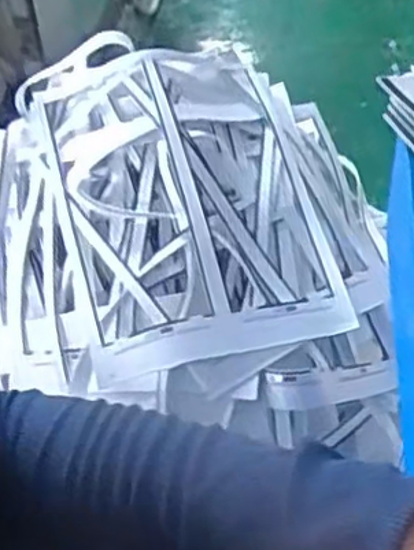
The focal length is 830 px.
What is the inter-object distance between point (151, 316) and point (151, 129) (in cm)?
18.8

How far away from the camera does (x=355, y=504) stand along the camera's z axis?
10.84 inches

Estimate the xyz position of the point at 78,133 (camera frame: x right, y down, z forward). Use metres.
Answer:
(-0.121, -0.133, 0.817)

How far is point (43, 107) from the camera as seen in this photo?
84.8 cm

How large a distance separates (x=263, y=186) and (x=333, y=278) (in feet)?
0.364

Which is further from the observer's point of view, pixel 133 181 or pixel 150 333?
pixel 133 181

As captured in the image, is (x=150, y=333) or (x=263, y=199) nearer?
(x=150, y=333)

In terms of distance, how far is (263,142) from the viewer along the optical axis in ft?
2.752

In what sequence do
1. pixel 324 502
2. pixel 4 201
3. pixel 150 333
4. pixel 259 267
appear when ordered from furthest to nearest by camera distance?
1. pixel 4 201
2. pixel 259 267
3. pixel 150 333
4. pixel 324 502

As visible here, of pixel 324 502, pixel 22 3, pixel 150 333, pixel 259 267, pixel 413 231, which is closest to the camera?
pixel 324 502

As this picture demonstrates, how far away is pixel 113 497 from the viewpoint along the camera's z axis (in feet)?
1.143

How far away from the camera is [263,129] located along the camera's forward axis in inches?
33.18

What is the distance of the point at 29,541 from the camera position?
36.8cm

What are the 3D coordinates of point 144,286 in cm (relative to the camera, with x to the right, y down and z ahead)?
(-5.3, 1.1, 72.3)

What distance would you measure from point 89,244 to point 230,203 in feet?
0.444

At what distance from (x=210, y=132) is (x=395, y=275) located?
0.957ft

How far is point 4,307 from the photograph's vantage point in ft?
2.842

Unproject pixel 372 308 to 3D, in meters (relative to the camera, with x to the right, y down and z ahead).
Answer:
(0.156, 0.032, 0.780)

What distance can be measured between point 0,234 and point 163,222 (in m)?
0.200

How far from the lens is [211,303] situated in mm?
732

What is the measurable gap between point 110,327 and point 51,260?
0.419 ft

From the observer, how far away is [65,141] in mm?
816
